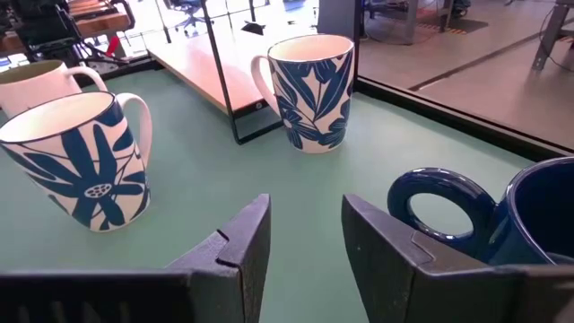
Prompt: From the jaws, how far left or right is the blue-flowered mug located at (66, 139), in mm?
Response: Around 165 mm to the left.

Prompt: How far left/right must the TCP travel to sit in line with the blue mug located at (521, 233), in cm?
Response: Roughly 8.2 cm to the right for the blue mug located at (521, 233).

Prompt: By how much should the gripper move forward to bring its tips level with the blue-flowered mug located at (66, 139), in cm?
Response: The blue-flowered mug located at (66, 139) is 10.0 cm ahead.

